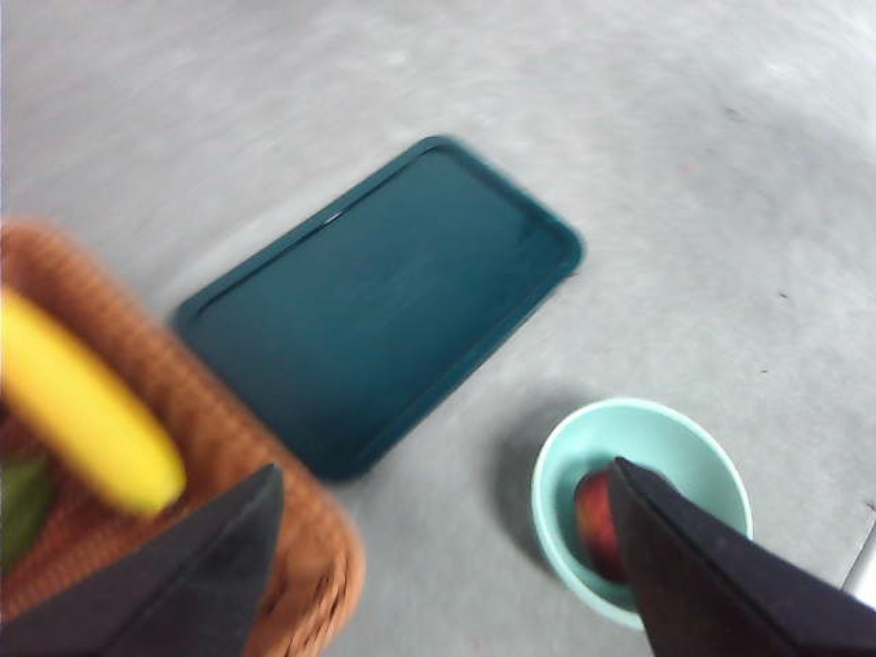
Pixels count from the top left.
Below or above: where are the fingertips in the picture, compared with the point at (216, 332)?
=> In the picture, the fingertips are below the point at (216, 332).
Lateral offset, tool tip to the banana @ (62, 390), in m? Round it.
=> 0.20 m to the left, approximately.
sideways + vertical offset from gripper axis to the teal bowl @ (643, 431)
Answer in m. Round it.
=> Go 0.12 m to the right and 0.12 m down.
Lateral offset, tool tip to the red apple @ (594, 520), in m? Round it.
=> 0.08 m to the right, approximately.
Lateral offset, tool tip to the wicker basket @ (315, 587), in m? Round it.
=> 0.06 m to the left, approximately.
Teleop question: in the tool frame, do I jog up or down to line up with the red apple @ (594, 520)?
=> In the gripper frame, the vertical direction toward the red apple @ (594, 520) is down.
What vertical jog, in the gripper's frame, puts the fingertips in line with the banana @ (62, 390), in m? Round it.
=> For the arm to point straight at the banana @ (62, 390), its up/down shift in the end effector's frame is 0.07 m down.
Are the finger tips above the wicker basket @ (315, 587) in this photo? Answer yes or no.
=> Yes.
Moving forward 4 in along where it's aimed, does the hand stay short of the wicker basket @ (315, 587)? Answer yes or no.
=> yes
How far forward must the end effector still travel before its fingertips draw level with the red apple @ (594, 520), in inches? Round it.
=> 7 in along the approach axis.
